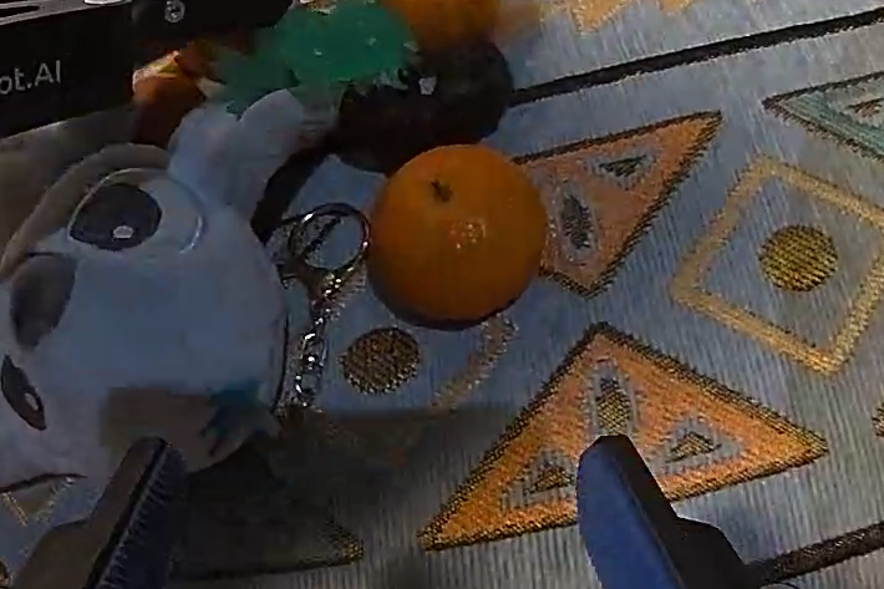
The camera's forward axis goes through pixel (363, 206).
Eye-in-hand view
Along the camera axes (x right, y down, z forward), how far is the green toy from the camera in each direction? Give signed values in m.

(-0.007, -0.049, 0.183)

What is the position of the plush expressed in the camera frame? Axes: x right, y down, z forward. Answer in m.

(-0.046, 0.010, 0.141)

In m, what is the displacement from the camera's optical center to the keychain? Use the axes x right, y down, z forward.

(-0.013, 0.010, 0.187)

